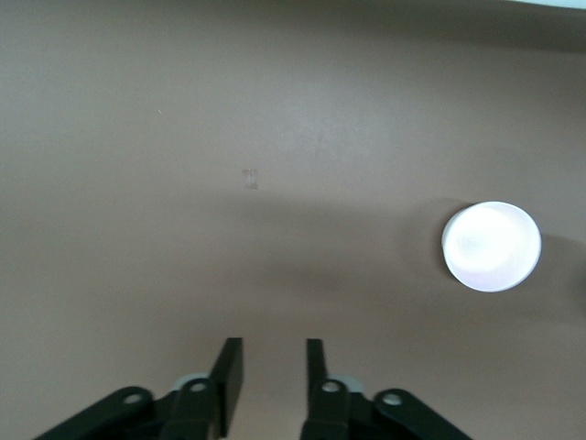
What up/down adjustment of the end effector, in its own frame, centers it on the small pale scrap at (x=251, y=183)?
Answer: up by 0.089 m
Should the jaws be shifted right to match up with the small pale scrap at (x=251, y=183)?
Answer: no
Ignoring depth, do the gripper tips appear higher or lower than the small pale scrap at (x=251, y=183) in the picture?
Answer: lower
